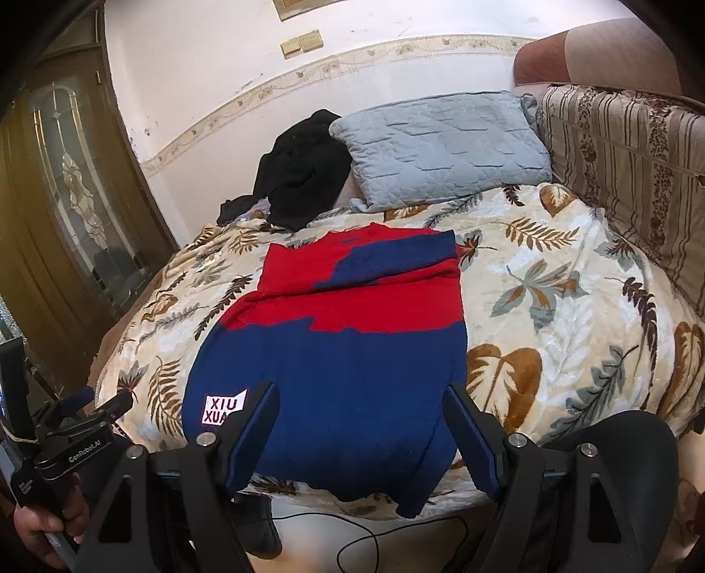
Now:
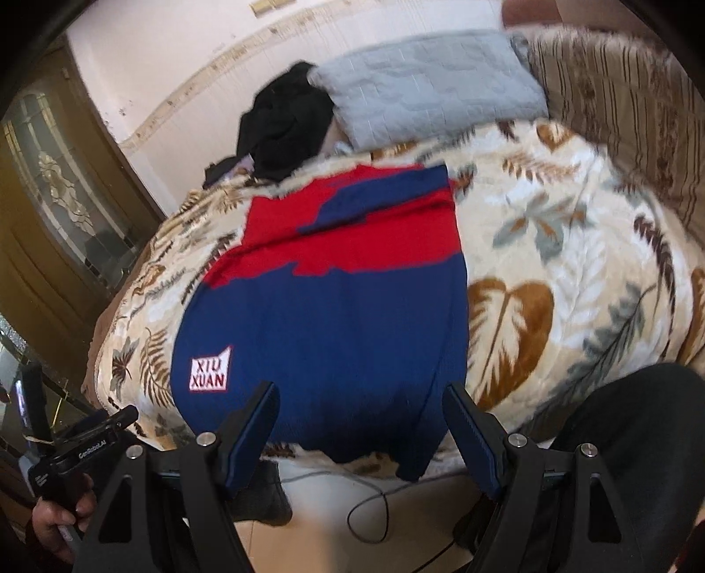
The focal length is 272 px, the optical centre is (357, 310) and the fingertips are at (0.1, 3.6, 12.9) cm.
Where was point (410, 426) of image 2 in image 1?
[410, 474]
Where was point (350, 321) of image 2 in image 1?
[361, 378]
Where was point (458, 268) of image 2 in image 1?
[459, 335]
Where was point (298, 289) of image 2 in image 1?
[312, 343]
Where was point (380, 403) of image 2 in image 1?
[384, 452]
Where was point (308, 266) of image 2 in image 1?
[322, 322]
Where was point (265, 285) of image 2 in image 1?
[281, 334]
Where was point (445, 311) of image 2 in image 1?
[446, 372]
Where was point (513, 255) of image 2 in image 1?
[509, 323]
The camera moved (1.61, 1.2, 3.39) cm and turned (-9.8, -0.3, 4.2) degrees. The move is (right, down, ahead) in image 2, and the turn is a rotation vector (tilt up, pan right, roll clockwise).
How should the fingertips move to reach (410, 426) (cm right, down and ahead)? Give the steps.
Match in image 1: (410, 474)
Lens distortion: too large to triangulate
Depth ≈ 20.4 cm
Right of the camera ≈ 4.3 cm
Down from the camera ≈ 9.4 cm
From the fingertips = (right, down, depth) - fingertips = (4.3, 9.4, 20.4) - (0.1, 3.6, 12.9) = (4.2, 5.8, 7.5) cm
Between the fingers? no
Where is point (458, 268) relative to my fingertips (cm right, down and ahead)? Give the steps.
Match in image 1: (459, 335)
Lens distortion: too large to triangulate
Depth ≈ 25.0 cm
Right of the camera ≈ 9.8 cm
Down from the camera ≈ -4.1 cm
From the fingertips = (right, down, depth) - fingertips = (9.8, -4.1, 25.0) - (0.1, 3.6, 12.9) = (9.7, -7.7, 12.1) cm
Between the fingers? no
